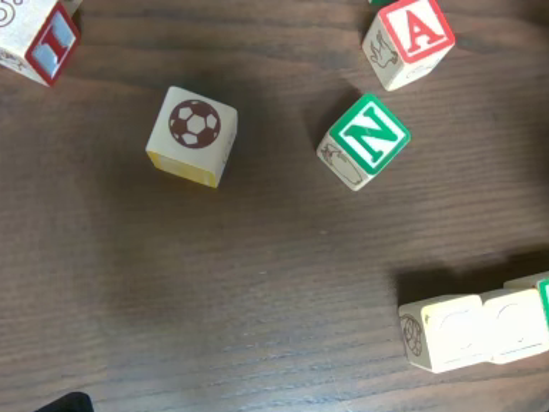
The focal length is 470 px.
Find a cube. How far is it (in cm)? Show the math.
Position in the image: (193, 136)
Edge pixels: (156, 123), (229, 150)
Size in pixels = sqrt((229 - 156)^2 + (150 - 123)^2) = 78 px
Actual size ≈ 3.2 cm
Distance from the camera = focal length * actual size / size in pixels = 470 * 3.2 / 78 = 19.3 cm
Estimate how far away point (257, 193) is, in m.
0.227
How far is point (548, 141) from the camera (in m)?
0.258
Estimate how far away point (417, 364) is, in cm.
22.0
